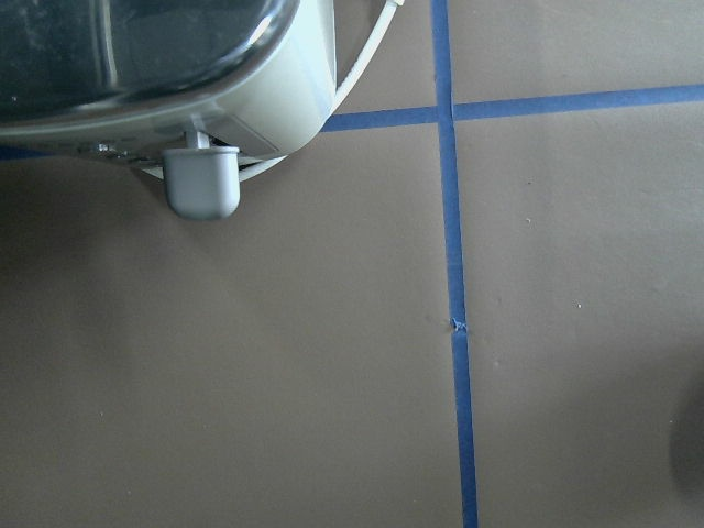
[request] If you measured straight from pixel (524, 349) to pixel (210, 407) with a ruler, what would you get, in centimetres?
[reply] 21
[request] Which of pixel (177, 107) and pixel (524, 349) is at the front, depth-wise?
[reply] pixel (177, 107)
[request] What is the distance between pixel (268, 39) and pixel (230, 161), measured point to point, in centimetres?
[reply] 5
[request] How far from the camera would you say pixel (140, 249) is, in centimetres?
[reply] 33
